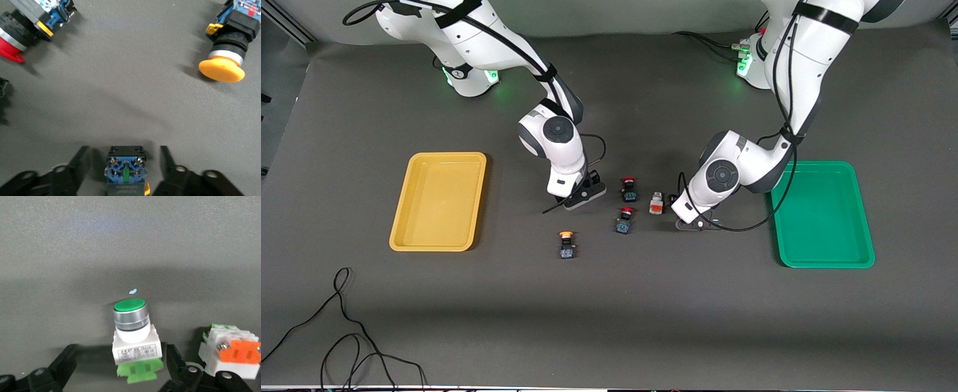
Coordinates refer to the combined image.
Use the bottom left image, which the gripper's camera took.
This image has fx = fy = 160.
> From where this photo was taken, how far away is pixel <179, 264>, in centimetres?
About 13.0 centimetres.
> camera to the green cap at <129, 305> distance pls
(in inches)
About 4.8 inches.
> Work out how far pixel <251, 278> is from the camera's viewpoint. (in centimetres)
About 13.6 centimetres.
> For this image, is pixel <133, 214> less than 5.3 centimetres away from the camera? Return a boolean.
False
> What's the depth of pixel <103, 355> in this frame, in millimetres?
About 151 millimetres.
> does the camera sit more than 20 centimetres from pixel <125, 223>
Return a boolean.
False
